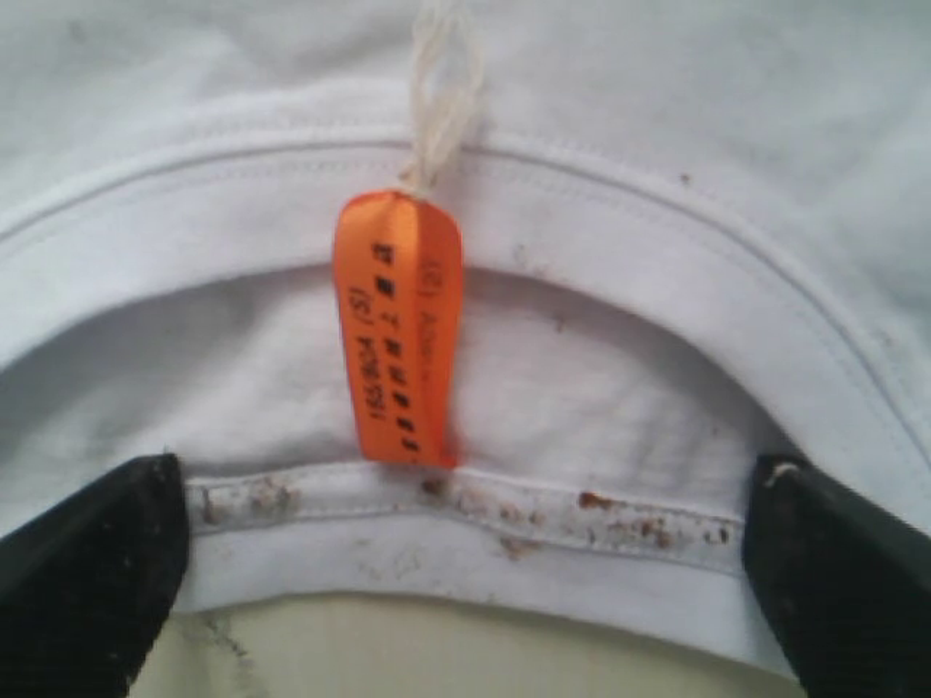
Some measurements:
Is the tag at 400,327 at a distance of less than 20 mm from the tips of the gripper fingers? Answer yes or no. No
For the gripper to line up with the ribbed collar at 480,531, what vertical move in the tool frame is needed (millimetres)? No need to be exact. 6 down
